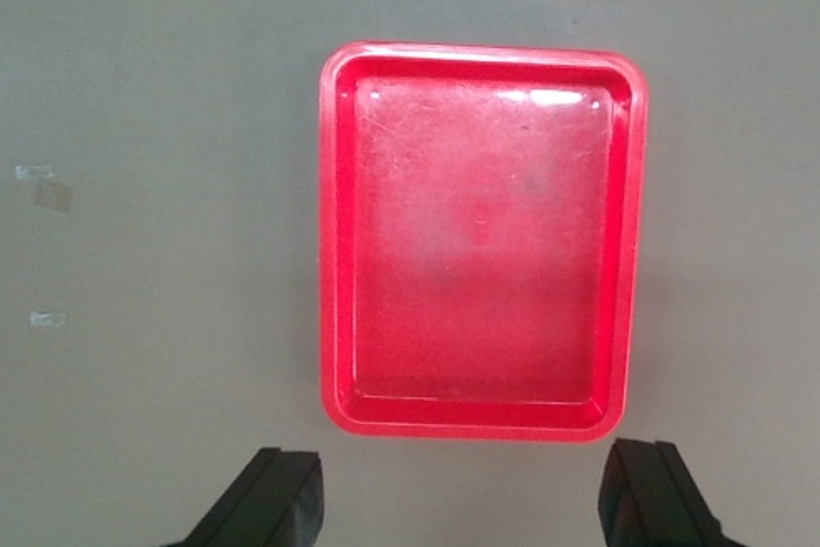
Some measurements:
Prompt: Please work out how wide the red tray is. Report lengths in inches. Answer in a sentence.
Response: For the red tray, the width is 10.3 inches.

